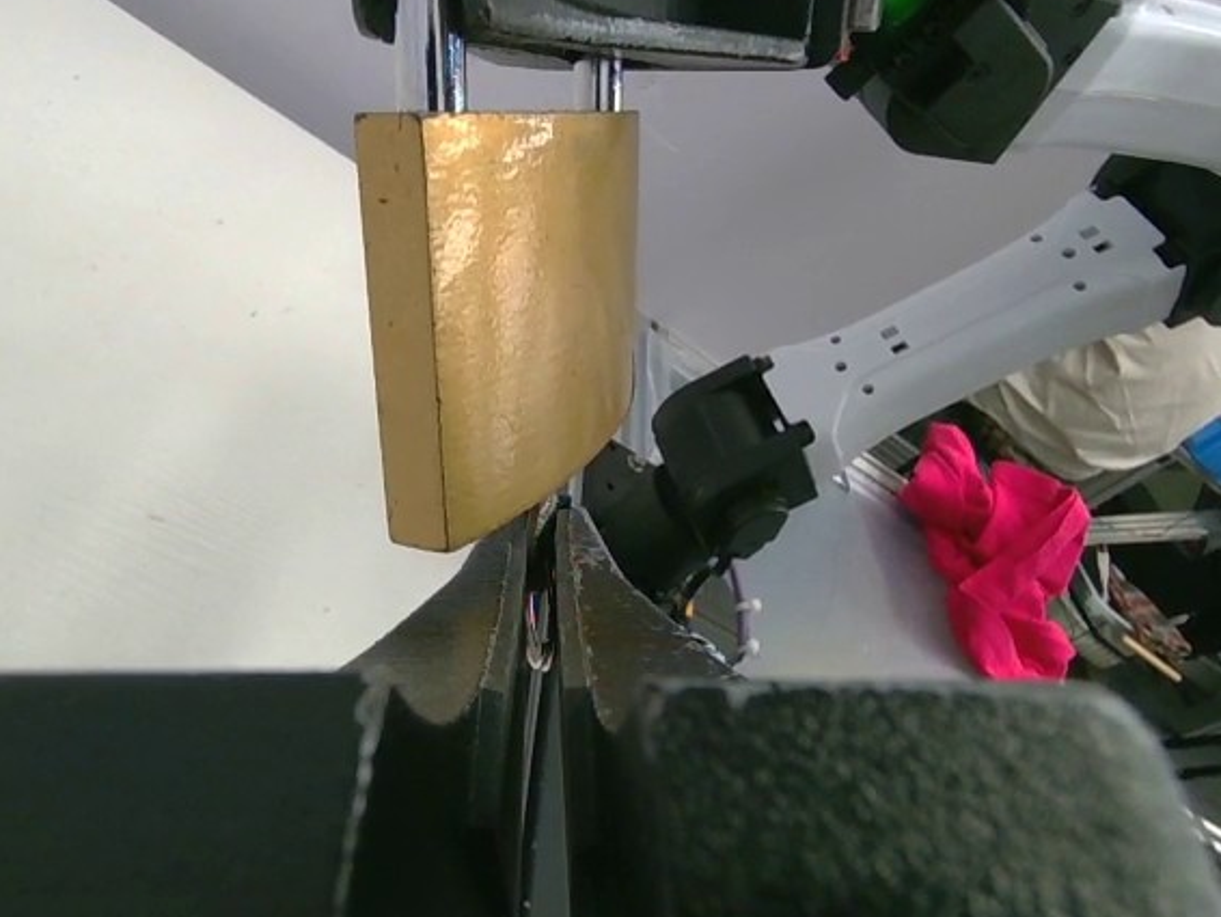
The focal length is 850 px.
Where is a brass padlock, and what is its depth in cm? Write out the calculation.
Location: (497, 214)
Edges: (497, 113), (497, 525)
Apparent span = 525 − 113 = 412 px
Physical span ≈ 5.0 cm
Distance = focal length × physical span / apparent span = 850 × 5.0 / 412 = 10.3 cm
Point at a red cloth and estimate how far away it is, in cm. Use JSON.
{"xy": [1006, 538], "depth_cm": 78.7}
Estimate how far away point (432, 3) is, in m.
0.087
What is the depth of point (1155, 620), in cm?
243.3
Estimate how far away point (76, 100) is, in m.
0.504
